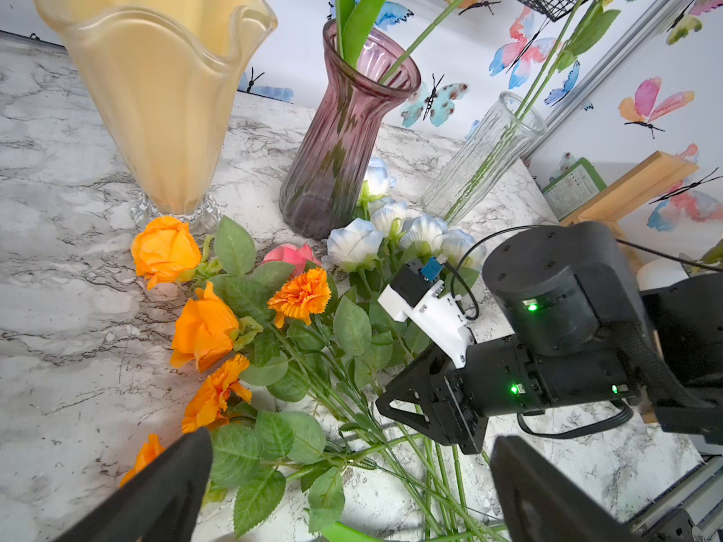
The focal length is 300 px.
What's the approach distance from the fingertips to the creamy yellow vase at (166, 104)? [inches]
7
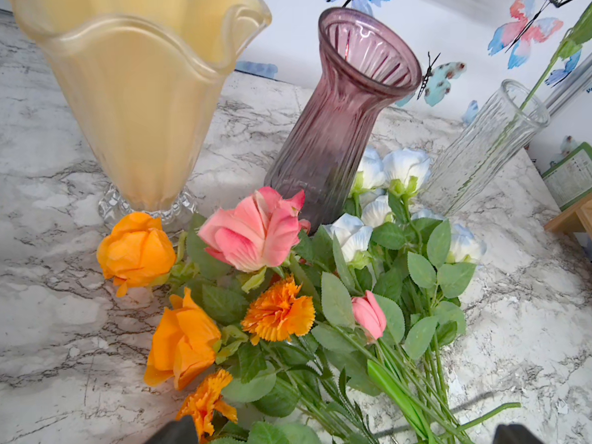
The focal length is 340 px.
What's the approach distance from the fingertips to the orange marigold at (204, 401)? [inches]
4
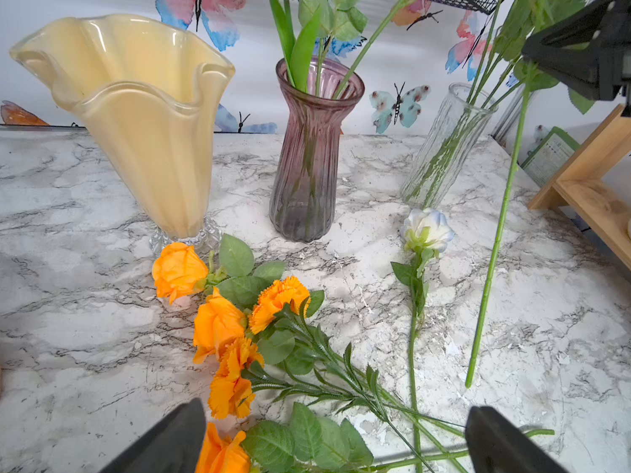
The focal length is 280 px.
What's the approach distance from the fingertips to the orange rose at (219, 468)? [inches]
3
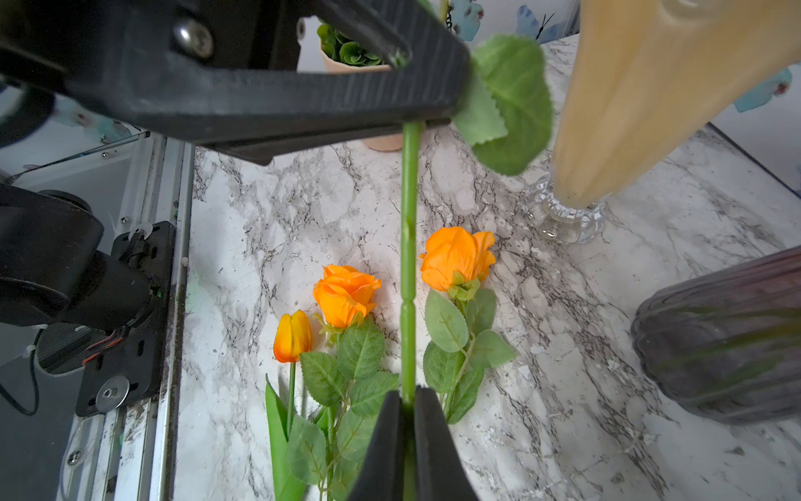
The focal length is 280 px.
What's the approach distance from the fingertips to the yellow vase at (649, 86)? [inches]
5
